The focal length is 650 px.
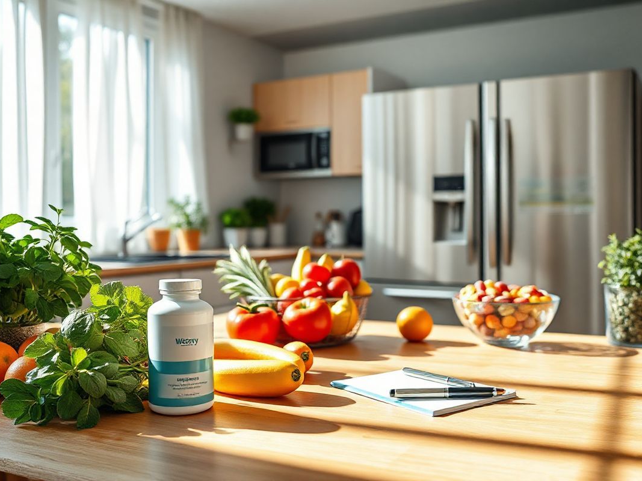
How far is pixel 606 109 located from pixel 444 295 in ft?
4.07

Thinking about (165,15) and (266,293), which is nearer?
(266,293)

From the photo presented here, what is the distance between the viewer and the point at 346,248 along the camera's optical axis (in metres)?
4.40

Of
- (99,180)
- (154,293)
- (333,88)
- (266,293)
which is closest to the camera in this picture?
(266,293)

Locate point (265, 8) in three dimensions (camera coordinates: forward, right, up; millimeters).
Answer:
(3995, -343, 1425)

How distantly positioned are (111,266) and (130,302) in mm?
1939

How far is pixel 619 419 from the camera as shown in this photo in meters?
0.93

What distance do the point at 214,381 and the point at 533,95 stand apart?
280cm

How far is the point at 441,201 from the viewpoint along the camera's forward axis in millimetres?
3644

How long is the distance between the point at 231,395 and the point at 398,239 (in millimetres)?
2753

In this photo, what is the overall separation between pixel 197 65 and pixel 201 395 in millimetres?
3491

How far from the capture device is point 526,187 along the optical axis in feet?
11.1

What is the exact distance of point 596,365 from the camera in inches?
50.5

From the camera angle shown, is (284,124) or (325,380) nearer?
(325,380)

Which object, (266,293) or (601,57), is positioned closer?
(266,293)

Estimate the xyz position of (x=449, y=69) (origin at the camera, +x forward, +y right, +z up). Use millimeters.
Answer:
(4388, 863, 1153)

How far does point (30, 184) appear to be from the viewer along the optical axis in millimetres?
3110

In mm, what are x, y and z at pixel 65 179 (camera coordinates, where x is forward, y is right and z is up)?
(3463, -1357, 324)

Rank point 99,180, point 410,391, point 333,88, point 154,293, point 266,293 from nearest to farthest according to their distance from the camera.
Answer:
point 410,391 → point 266,293 → point 154,293 → point 99,180 → point 333,88

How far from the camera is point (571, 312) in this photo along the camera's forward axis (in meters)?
3.29

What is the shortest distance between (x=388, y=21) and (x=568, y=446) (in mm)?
3810

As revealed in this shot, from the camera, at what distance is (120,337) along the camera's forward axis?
95cm

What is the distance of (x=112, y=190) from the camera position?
3564 millimetres
